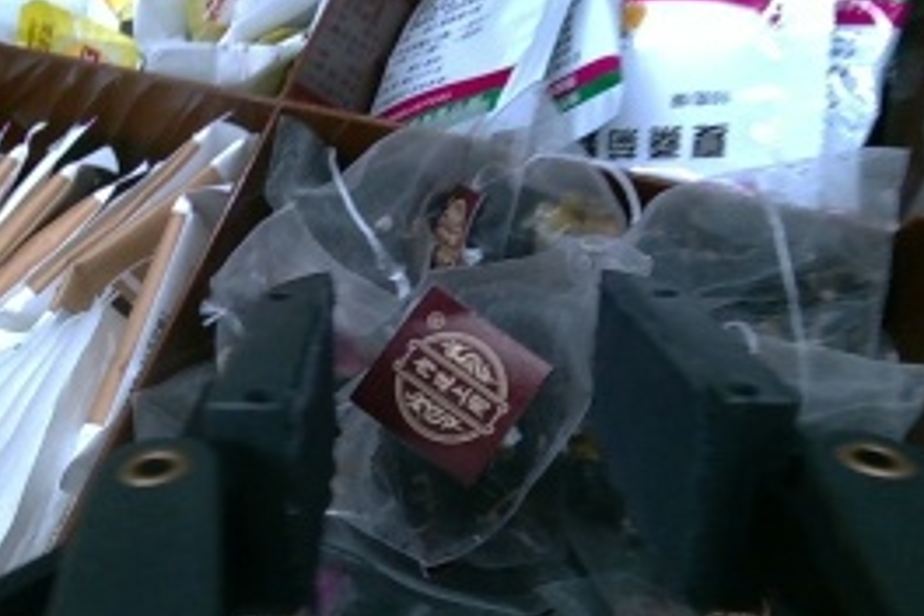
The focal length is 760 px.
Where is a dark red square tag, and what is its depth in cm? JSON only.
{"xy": [453, 383], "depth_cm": 10.3}
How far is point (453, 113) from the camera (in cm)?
16.7
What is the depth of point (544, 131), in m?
0.15
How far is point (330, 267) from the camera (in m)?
0.14
